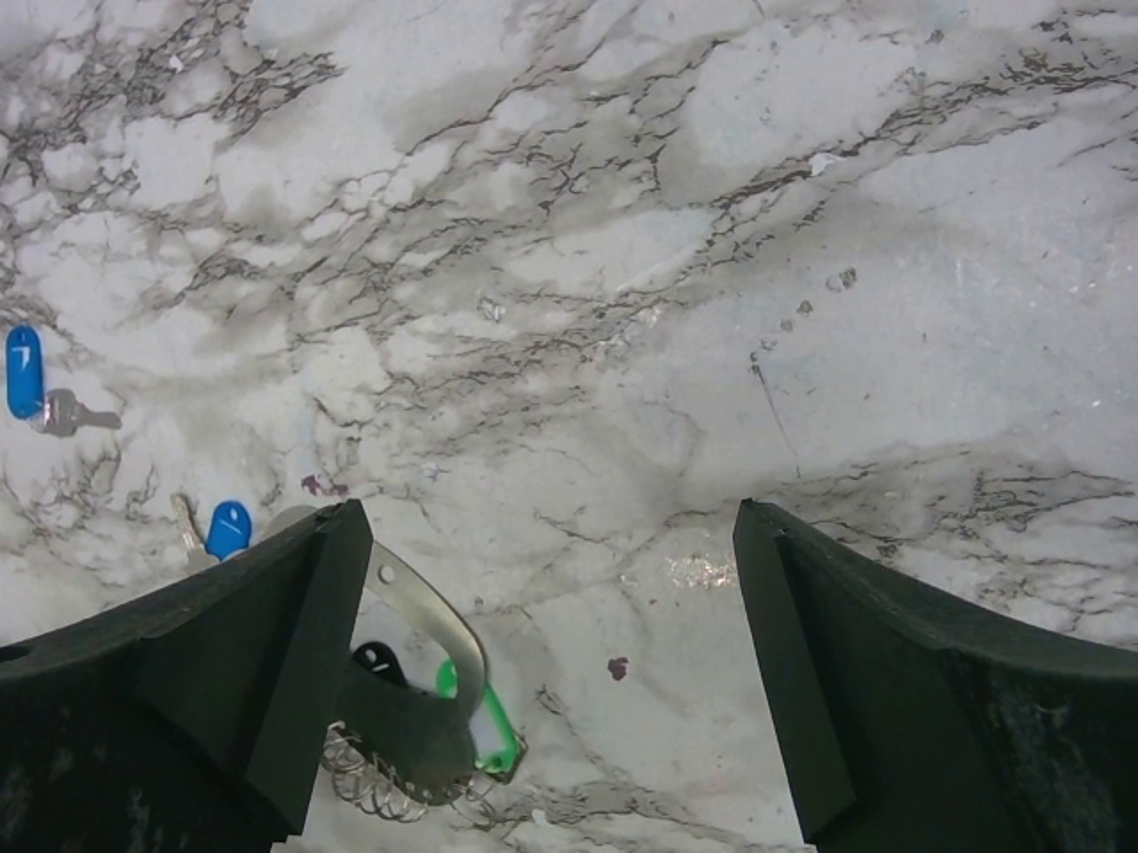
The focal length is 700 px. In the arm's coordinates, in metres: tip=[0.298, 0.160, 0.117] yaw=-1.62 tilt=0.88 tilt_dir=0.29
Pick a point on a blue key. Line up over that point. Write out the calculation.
Blue key: at (22, 350)
Spot straight below the gripper: (668, 470)
Offset right in the picture ≈ -0.342 m
Offset up in the picture ≈ 0.053 m
Picture right, in the arm's axes = (cos(yaw), sin(yaw)) = (cos(-1.62), sin(-1.62)) = (-0.049, -0.999)
Picture up, in the arm's axes = (-sin(yaw), cos(yaw)) = (0.999, -0.049)
Move = offset right · picture right + offset up · picture up = -0.342 · (-0.049, -0.999) + 0.053 · (0.999, -0.049) = (0.070, 0.339) m
Target = tip + move = (0.298, 0.160) + (0.070, 0.339) = (0.368, 0.499) m
Distance to move = √(0.070² + 0.339²) = 0.346 m
Lined up before the move (within 0.02 m)? 0.346 ≥ 0.02, so no
